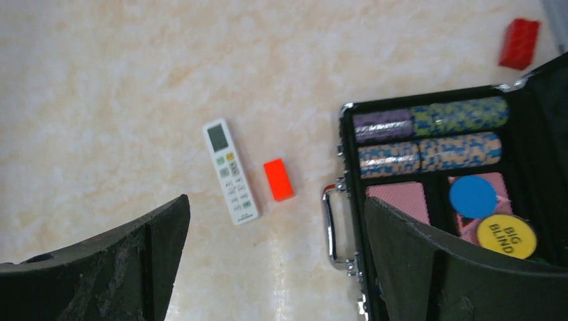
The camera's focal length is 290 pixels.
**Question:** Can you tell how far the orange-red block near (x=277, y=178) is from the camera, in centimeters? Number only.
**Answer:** 37.2

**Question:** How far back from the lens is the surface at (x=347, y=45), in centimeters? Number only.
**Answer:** 43.3

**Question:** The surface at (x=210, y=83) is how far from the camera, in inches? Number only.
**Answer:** 17.7

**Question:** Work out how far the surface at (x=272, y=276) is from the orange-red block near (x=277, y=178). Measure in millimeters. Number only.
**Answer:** 124

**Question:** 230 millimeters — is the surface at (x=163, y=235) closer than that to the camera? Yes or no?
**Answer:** Yes.

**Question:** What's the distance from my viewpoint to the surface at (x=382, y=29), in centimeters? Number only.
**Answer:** 43.2

